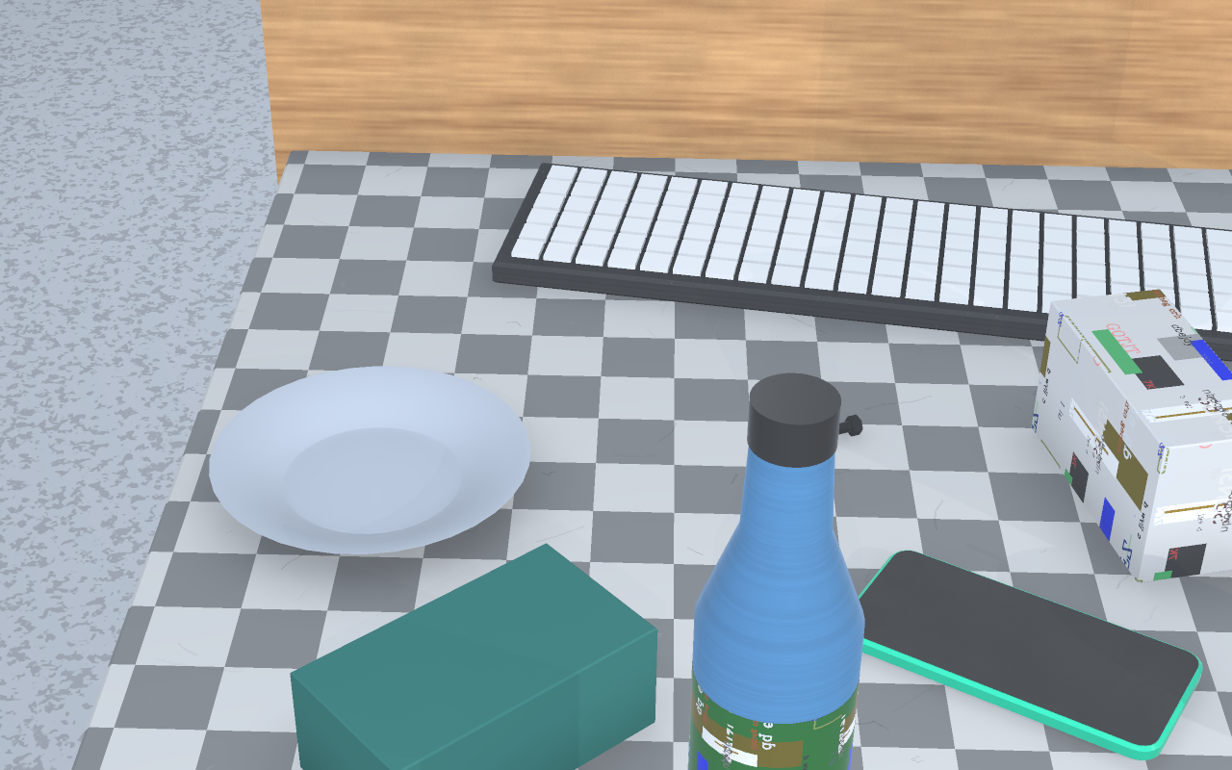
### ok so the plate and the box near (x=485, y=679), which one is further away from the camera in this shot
the plate

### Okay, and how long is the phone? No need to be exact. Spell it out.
fifteen centimetres

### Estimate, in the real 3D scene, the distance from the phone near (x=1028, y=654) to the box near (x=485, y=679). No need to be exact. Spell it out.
twenty-five centimetres

